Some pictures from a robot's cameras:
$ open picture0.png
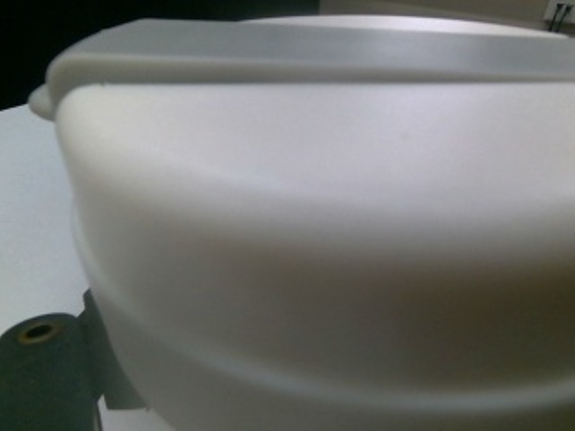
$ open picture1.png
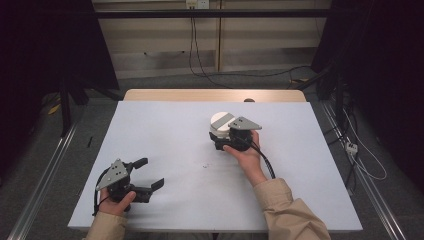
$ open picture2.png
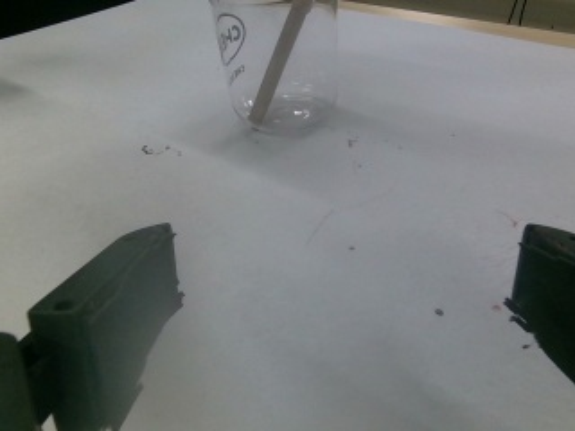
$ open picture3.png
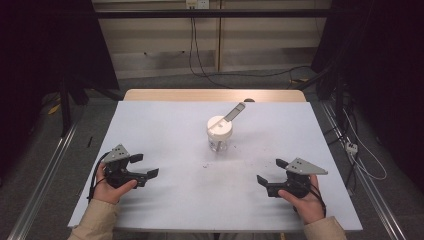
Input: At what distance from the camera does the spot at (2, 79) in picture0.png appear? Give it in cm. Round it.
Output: 59 centimeters
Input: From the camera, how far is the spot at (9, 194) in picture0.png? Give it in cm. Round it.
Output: 27 centimeters
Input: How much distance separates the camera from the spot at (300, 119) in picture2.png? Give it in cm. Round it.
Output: 25 centimeters
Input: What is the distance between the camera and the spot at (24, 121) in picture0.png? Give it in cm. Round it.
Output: 37 centimeters
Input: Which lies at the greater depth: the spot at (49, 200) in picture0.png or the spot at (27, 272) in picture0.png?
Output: the spot at (49, 200) in picture0.png
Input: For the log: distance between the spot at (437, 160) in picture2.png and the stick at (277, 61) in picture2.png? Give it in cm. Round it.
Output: 11 centimeters
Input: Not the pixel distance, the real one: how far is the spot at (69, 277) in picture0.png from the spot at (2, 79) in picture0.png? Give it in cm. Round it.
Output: 54 centimeters
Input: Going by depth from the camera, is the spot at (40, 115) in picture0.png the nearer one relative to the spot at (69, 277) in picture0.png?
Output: no
